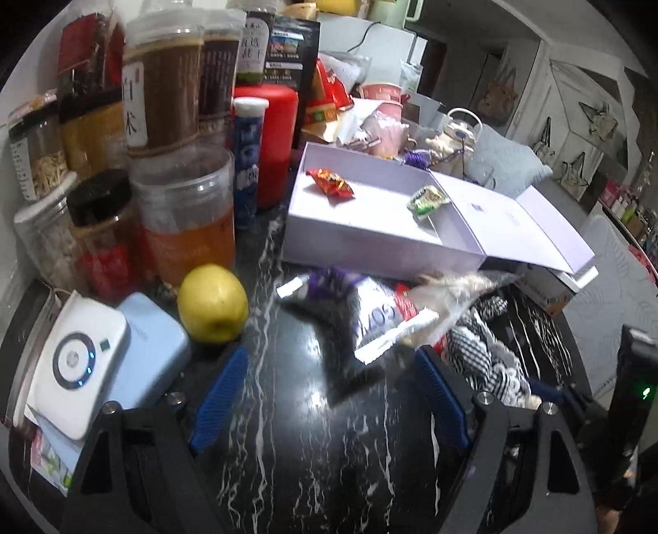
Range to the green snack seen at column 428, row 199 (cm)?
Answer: 36.1 centimetres or so.
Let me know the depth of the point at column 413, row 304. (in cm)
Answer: Roughly 17.6 centimetres.
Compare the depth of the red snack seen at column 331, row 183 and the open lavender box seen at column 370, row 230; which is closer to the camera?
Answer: It looks like the open lavender box is nearer.
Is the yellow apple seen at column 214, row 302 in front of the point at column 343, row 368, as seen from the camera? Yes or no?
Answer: yes
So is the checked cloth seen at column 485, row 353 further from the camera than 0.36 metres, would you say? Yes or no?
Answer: no
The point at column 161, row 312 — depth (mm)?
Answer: Around 158 millimetres.
